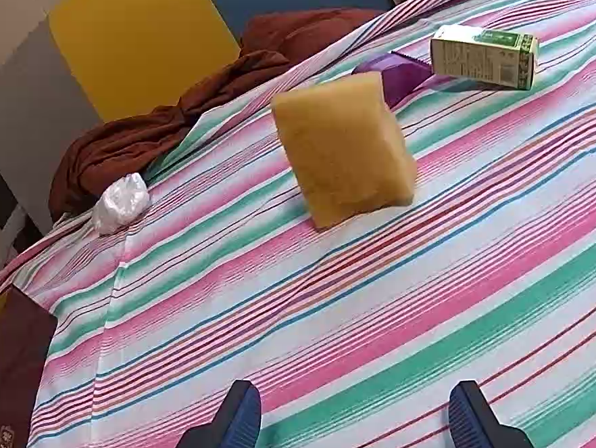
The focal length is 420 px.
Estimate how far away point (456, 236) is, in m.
0.184
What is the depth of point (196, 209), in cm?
30.1
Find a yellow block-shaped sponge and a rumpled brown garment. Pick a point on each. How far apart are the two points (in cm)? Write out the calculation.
Yellow block-shaped sponge: pixel (343, 150), depth ≈ 19.4 cm
Rumpled brown garment: pixel (174, 123), depth ≈ 41.2 cm
Offset across the image ≈ 22.4 cm
Depth offset = 41.2 − 19.4 = 21.8 cm
Straight-line distance = √(offset across the image² + depth offset²) = √(22.4² + 21.8²) = 31.3 cm
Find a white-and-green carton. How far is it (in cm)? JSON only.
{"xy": [485, 57], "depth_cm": 23.5}
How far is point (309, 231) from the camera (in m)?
0.229
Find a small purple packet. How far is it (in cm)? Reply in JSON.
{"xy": [397, 72], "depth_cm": 27.0}
